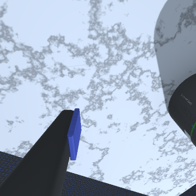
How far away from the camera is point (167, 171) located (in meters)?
0.308

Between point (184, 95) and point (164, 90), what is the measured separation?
0.021 metres

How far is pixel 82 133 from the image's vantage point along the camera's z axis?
0.210 metres

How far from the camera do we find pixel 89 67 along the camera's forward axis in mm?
165

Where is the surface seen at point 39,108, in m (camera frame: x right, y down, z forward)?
(-0.055, 0.009, 0.177)

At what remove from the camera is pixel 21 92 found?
0.538 ft

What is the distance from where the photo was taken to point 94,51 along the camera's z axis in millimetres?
157

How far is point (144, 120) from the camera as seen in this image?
0.726 feet

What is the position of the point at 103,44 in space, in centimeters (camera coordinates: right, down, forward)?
(0.4, -4.5, 15.6)

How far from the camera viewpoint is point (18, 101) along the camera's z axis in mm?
168

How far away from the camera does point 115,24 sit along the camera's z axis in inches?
5.84

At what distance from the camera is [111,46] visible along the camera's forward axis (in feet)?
0.518

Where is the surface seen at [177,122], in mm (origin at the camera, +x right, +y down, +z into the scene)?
(88, 27, 202)
